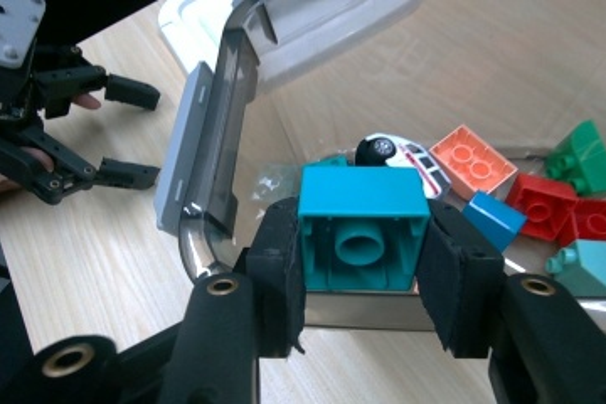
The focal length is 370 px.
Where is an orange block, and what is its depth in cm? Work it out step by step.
Location: (473, 160)
Edges: (448, 135), (494, 191)
Size in the image = √((494 - 448)² + (191 - 135)²) = 72 px
Actual size ≈ 4.9 cm
Depth = focal length · actual size / size in the image = 370 · 4.9 / 72 = 25.2 cm
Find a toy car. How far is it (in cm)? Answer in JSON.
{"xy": [398, 154], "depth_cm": 22.7}
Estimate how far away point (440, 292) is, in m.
0.081
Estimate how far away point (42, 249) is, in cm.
27.8
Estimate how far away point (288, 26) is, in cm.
19.1
